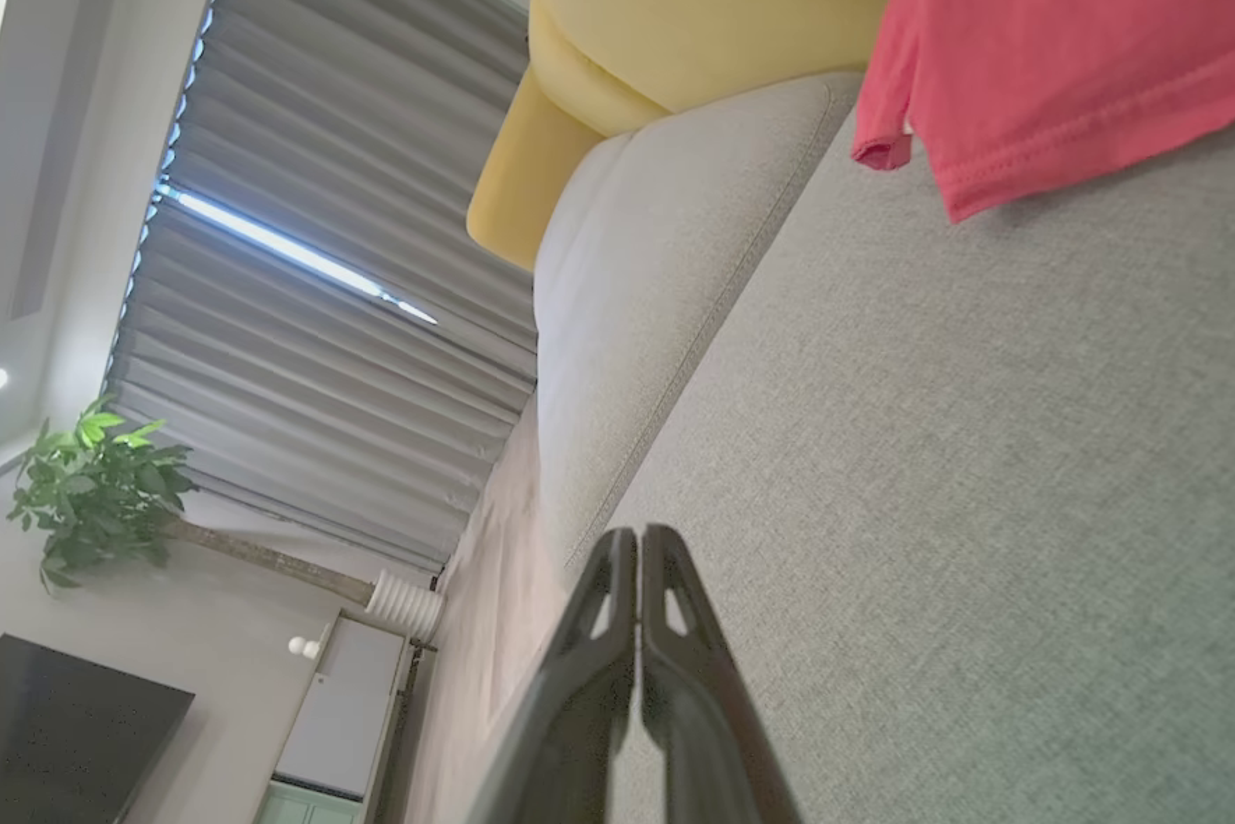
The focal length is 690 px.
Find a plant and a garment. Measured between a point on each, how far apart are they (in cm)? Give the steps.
Plant: at (98, 493), depth ≈ 287.8 cm
Garment: at (1132, 49), depth ≈ 15.5 cm
Offset across the image ≈ 239.5 cm
Depth offset = 287.8 - 15.5 = 272.3 cm
Total distance = √(offset across the image² + depth offset²) = √(239.5² + 272.3²) = 362.6 cm
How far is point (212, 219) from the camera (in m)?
3.31
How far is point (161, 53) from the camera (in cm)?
294.5
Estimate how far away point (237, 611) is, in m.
3.26
